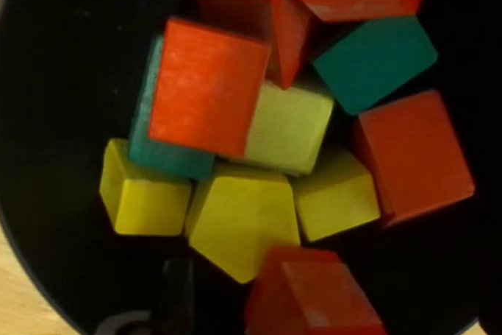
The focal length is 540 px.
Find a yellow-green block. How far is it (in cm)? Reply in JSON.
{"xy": [334, 193], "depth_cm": 18.3}
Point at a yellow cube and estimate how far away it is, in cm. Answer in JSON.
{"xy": [144, 195], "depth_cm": 17.9}
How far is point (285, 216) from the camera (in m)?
0.182
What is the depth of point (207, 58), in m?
0.147
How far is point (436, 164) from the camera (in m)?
0.179
